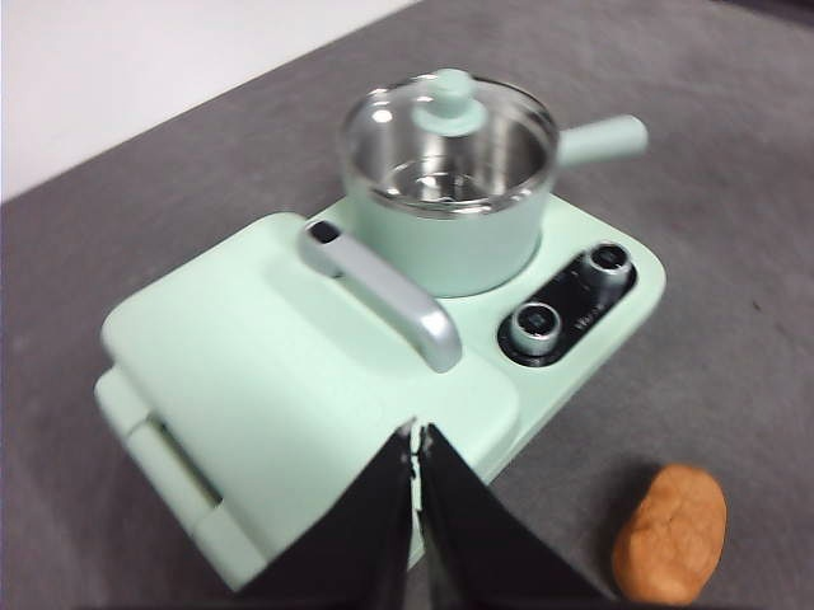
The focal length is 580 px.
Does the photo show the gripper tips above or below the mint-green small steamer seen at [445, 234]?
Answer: below
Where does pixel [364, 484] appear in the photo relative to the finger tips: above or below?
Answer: below
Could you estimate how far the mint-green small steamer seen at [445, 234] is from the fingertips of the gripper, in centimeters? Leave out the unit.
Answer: 26.0
